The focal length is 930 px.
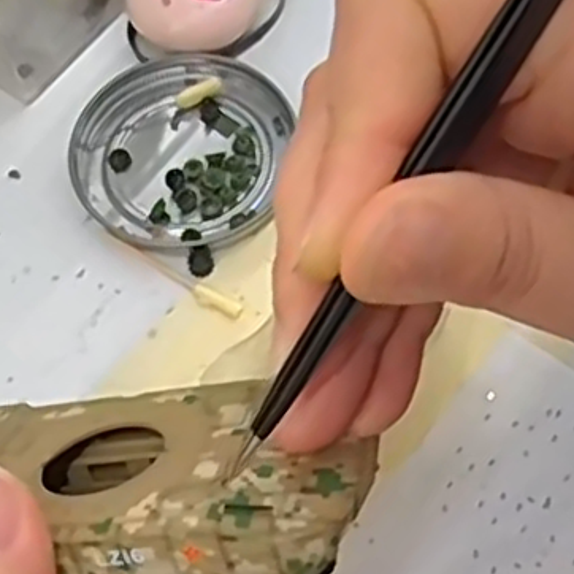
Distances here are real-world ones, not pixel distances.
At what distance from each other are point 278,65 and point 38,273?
0.116 m

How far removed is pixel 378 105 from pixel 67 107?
0.242 m

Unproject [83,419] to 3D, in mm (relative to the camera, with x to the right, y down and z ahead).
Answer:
(-43, 28, 195)

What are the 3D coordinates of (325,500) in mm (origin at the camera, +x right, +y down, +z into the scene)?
(7, 36, 156)

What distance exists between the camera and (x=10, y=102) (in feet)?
1.174

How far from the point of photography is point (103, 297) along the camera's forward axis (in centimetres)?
31.6

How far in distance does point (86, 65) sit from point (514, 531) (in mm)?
229

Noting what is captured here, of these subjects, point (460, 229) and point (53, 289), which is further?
point (53, 289)

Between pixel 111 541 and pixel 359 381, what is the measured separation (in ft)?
0.170

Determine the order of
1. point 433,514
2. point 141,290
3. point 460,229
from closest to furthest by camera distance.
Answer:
1. point 460,229
2. point 433,514
3. point 141,290

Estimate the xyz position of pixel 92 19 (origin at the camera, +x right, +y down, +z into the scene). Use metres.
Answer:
(-0.074, -0.102, 0.364)

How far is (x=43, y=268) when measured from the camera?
32.3cm

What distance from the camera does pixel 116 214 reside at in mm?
329

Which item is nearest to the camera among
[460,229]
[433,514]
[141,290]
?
[460,229]

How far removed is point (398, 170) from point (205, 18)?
0.228 metres

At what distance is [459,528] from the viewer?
274 millimetres

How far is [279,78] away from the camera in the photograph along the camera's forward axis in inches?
13.47

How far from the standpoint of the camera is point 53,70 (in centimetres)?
35.8

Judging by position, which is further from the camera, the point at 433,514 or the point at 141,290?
the point at 141,290

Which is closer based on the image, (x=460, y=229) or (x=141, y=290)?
(x=460, y=229)

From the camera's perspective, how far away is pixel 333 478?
6.37 inches

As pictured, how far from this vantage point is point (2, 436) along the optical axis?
196 mm

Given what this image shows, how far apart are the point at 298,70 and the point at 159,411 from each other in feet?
0.610
